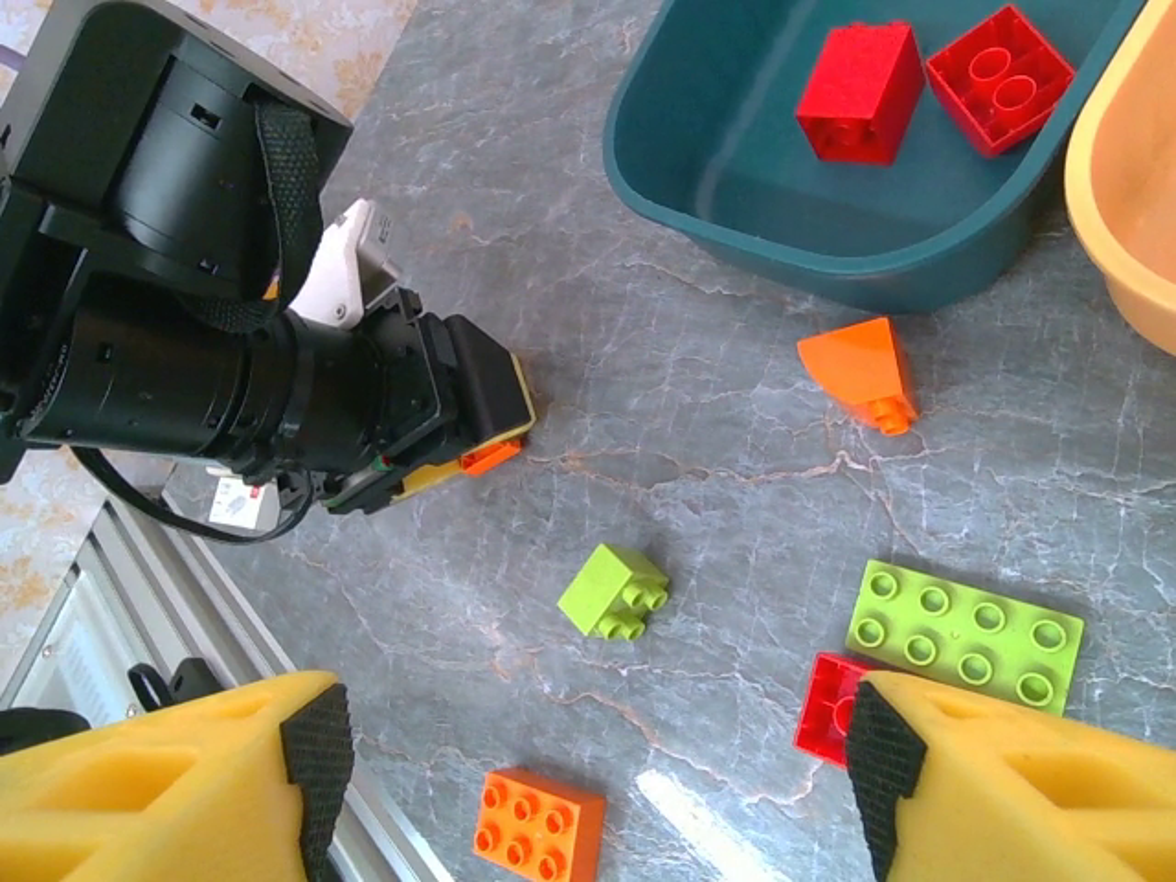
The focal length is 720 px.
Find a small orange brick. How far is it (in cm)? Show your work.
Position in the image: (541, 825)
Edge pixels: (480, 817), (599, 837)
Size in the image = sqrt((599 - 480)^2 + (837 - 817)^2) = 121 px
Actual size ≈ 5.0 cm
Distance from the camera = focal length * actual size / size in the image = 720 * 5.0 / 121 = 29.8 cm
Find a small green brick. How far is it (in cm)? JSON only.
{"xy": [961, 634], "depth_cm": 22.4}
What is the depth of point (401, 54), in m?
0.521
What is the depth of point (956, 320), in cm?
25.9
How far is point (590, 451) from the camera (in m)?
0.333
